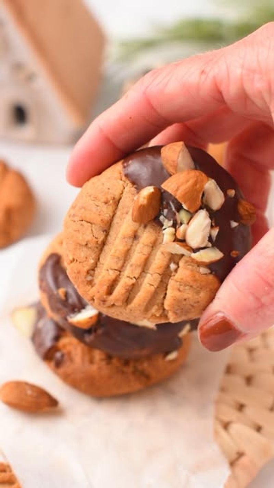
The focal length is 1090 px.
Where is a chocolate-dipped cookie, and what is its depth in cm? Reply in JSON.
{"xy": [156, 234], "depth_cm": 35.0}
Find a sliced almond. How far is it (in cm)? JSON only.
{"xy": [187, 188], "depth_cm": 34.4}
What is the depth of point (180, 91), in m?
0.374
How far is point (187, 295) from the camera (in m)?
0.349
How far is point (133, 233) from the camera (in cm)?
35.1
